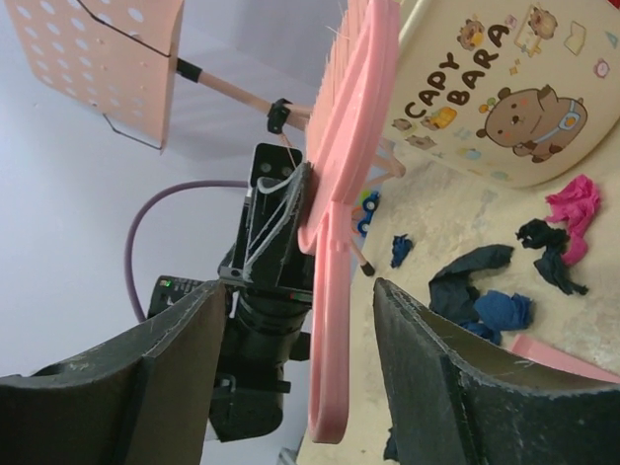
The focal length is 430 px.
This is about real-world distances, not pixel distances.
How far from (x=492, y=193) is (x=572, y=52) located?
0.675 feet

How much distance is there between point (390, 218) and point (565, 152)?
0.403 m

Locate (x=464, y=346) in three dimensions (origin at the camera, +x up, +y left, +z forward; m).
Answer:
(-0.024, -0.033, 0.091)

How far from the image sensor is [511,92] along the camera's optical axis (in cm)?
38.1

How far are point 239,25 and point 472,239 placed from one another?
2.120ft

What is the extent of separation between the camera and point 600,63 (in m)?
0.385

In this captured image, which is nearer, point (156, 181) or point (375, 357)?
point (375, 357)

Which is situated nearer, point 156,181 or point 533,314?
point 533,314

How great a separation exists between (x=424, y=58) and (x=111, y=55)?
46.0 centimetres

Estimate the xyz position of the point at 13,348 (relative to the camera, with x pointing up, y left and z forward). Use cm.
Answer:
(-20.0, 51.0, 71.5)

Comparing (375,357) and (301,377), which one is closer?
(375,357)

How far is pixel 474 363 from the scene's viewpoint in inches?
3.20

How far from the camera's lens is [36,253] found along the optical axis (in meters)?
0.743

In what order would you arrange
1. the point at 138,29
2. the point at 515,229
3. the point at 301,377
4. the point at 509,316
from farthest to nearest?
the point at 301,377
the point at 138,29
the point at 515,229
the point at 509,316

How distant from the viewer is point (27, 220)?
0.746 m

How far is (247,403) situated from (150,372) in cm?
29.5

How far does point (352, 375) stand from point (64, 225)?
574 mm

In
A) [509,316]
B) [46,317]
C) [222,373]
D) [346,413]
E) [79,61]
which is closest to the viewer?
[346,413]

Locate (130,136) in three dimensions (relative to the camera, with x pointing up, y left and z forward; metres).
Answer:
(0.184, 0.345, 0.816)

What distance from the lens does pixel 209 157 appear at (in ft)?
2.824

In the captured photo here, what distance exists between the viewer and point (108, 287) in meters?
0.770

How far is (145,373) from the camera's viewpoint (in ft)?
0.246

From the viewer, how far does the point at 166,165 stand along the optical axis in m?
0.831
